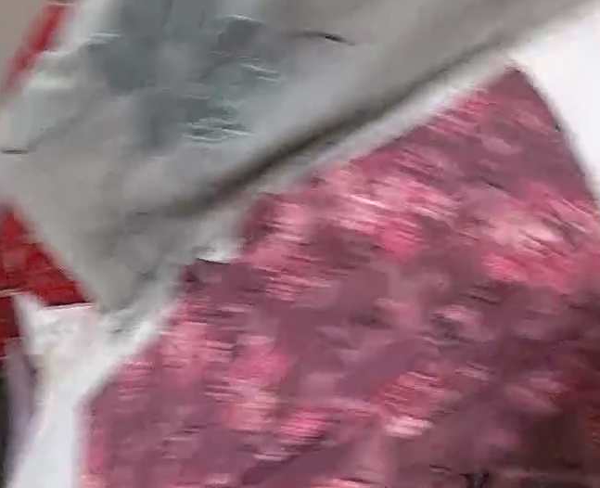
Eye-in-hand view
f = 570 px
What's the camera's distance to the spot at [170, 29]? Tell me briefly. The spot at [170, 29] sits about 41.4 cm away.
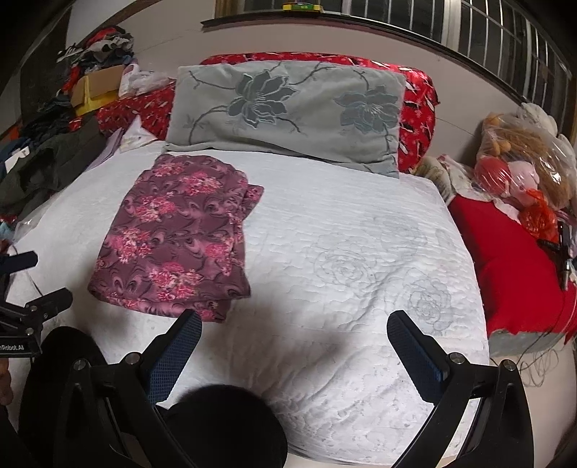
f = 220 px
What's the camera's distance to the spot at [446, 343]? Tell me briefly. The spot at [446, 343] sits about 20.9 cm away.
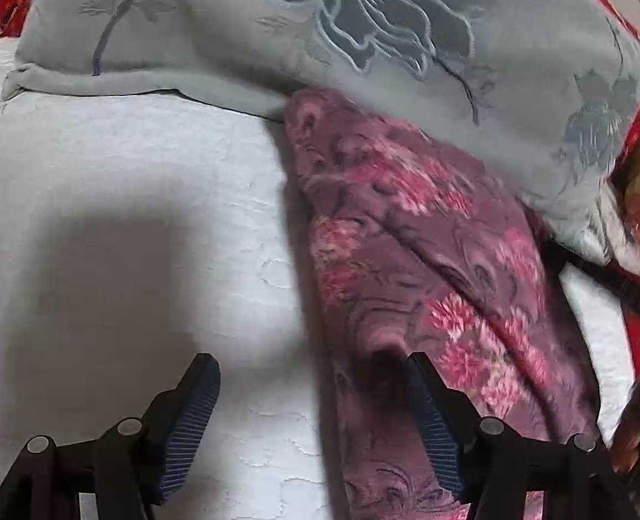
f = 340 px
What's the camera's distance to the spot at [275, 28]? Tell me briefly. The spot at [275, 28] sits about 18.7 cm away.
